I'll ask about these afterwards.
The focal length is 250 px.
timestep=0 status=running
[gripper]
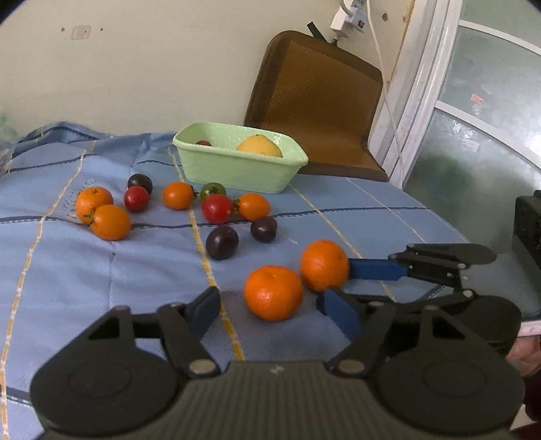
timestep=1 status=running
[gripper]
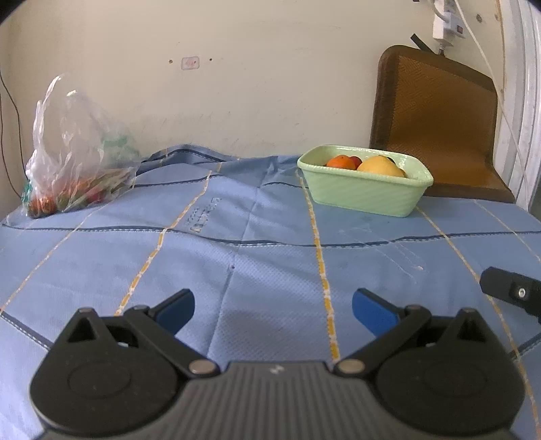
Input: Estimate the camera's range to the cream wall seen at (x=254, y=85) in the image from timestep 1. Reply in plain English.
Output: I'd say 395 mm.
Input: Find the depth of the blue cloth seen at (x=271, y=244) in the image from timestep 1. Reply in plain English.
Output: 235 mm from the camera.
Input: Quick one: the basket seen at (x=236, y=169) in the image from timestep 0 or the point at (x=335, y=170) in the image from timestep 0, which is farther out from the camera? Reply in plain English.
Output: The point at (x=335, y=170) in the image from timestep 0.
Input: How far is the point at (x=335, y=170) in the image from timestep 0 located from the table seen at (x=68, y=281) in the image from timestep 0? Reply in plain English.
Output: Roughly 475 mm in a straight line.
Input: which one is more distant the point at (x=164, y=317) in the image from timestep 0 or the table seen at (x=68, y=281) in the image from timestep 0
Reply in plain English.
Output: The table seen at (x=68, y=281) in the image from timestep 0 is the more distant one.
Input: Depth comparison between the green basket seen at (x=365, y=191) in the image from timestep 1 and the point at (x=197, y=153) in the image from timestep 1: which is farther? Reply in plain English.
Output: The more distant is the point at (x=197, y=153) in the image from timestep 1.
